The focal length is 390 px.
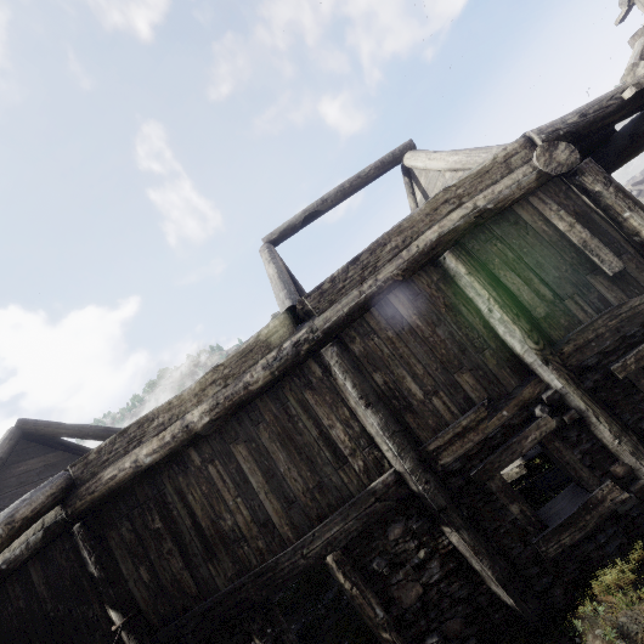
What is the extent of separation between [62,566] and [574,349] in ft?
27.6

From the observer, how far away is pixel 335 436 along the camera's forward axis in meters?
5.88

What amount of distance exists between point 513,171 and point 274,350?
15.3 feet

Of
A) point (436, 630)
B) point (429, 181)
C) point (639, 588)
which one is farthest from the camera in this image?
point (429, 181)

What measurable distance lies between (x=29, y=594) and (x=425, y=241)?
8.29m

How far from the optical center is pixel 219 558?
5872 millimetres

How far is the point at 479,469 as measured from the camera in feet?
17.8

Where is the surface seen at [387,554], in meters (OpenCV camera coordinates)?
(0.93, 3.30, 5.56)

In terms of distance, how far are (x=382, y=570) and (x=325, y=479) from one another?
1.42 m

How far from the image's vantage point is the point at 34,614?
20.2 feet

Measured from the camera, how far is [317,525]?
5766mm

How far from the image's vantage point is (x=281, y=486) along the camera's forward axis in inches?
233

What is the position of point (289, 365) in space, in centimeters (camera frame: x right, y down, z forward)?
(-50, 67, 608)

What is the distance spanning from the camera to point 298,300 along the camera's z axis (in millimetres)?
6445

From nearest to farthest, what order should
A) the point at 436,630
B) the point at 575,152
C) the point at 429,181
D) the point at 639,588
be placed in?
1. the point at 639,588
2. the point at 436,630
3. the point at 575,152
4. the point at 429,181

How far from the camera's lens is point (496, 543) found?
5.37 meters

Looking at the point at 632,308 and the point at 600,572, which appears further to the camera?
the point at 632,308

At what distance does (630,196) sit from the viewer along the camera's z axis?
559 cm

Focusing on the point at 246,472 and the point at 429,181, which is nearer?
the point at 246,472

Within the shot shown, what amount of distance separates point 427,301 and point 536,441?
246cm

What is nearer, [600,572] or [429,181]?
[600,572]

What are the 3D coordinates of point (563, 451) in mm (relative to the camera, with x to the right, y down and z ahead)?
(3344, 1787, 5379)

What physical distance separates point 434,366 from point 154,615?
5.61m
